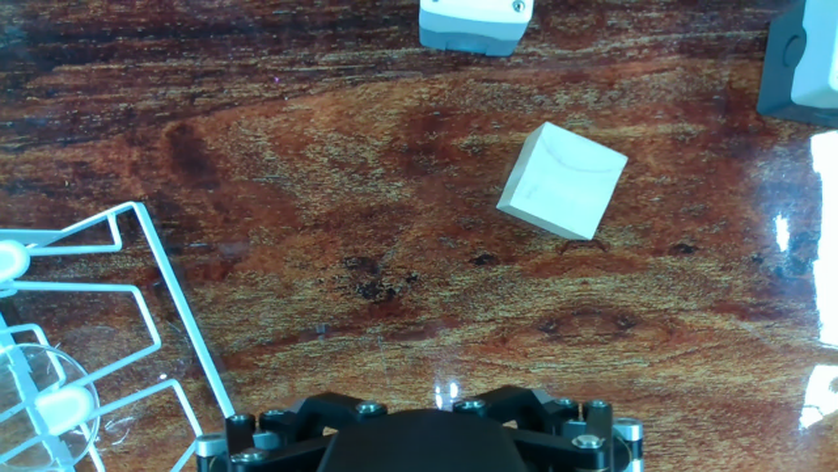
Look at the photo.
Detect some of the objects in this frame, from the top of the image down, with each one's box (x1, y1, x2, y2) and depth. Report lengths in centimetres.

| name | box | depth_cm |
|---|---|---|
| white and gray box | [758, 0, 838, 127] | 40.3 |
| white cube | [498, 123, 627, 240] | 38.5 |
| white wire rack | [0, 202, 234, 472] | 28.2 |

